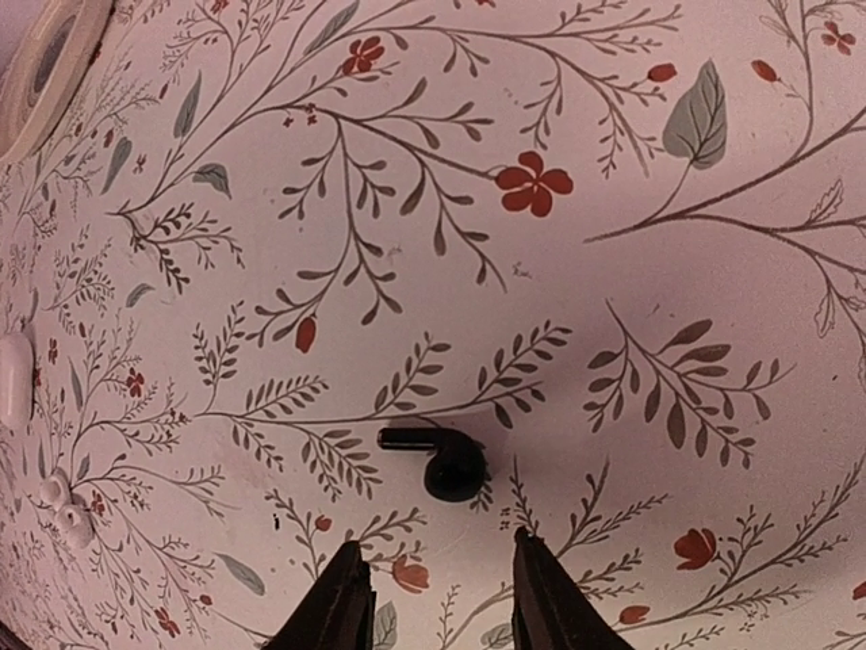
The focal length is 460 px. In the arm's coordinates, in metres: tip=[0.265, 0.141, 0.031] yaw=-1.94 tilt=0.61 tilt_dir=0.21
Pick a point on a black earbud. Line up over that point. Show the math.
Black earbud: at (455, 473)
Where the gripper would land: (474, 520)
Gap right in the picture ≈ -0.003 m
Gap up in the picture ≈ 0.016 m
Picture right, in the arm's axes = (cos(yaw), sin(yaw)) = (cos(-1.94), sin(-1.94)) = (-0.361, -0.933)
Picture up, in the arm's axes = (-sin(yaw), cos(yaw)) = (0.933, -0.361)
Move = gap right × picture right + gap up × picture up = -0.003 × (-0.361, -0.933) + 0.016 × (0.933, -0.361) = (0.016, -0.003) m
Goal = tip + move = (0.265, 0.141) + (0.016, -0.003) = (0.281, 0.138) m
Length of the move = √(0.016² + (-0.003)²) = 0.016 m
Lined up before moving (within 0.02 m)? 0.016 < 0.02, so yes
